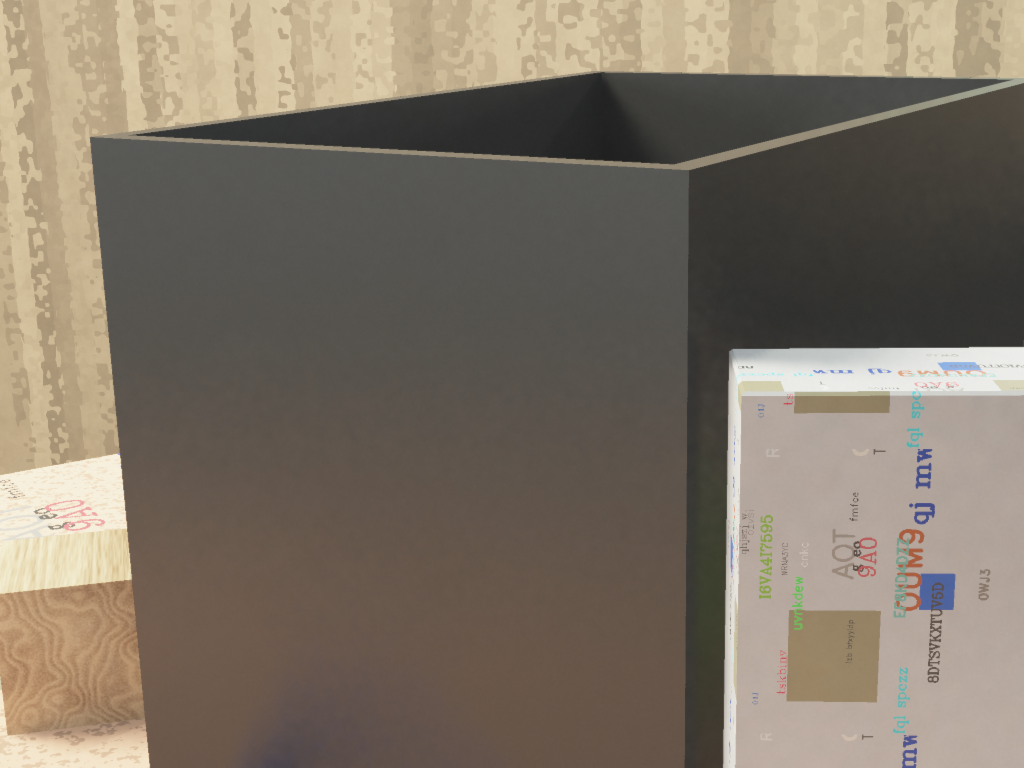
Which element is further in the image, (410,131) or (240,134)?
(410,131)

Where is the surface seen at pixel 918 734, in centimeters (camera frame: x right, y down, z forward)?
(9.3, 8.0, 35.0)

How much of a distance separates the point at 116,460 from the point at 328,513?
46.7 centimetres

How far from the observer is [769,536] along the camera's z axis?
340 millimetres

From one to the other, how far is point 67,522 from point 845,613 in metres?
0.526

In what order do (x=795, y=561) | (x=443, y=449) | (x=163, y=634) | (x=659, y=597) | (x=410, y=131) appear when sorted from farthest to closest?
(x=410, y=131) > (x=163, y=634) > (x=443, y=449) > (x=659, y=597) > (x=795, y=561)

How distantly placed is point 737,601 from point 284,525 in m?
0.158

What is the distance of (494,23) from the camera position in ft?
9.609

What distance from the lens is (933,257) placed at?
20.00 inches

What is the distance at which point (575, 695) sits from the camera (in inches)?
15.92

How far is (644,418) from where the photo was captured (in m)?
0.372

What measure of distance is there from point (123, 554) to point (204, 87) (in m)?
2.626

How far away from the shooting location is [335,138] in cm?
54.0

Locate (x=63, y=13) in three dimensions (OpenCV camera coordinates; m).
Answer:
(-0.909, -0.751, 3.090)

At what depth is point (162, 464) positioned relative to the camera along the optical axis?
47.3 cm

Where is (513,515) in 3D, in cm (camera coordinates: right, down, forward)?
(0.0, 3.5, 40.2)

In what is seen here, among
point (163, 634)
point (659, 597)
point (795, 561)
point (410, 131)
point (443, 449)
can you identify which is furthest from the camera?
point (410, 131)

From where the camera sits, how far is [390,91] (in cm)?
300.3

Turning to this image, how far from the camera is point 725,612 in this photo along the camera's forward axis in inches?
15.28

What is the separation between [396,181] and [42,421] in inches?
122.64

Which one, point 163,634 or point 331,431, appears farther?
point 163,634

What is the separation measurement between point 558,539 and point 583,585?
0.044 ft

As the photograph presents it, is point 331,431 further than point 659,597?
Yes
